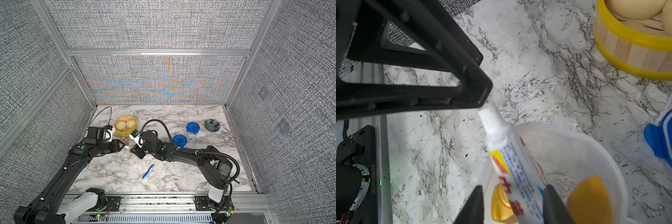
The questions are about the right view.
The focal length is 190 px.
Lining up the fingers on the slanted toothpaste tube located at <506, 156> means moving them 4 mm to the left and 11 mm up.
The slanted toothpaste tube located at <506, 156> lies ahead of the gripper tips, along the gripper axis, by 15 mm.
